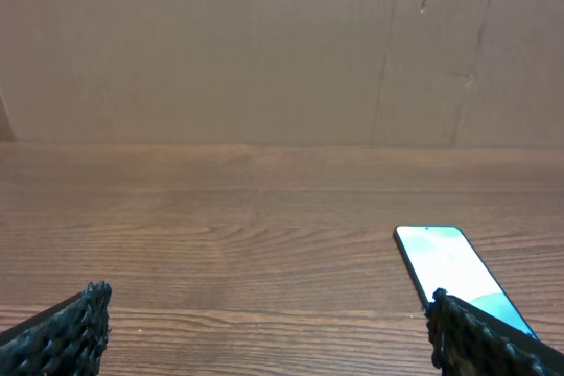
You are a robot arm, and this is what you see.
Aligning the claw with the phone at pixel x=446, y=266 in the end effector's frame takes 7 in to the right and 6 in down.
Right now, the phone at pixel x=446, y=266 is 12 in from the gripper tips.
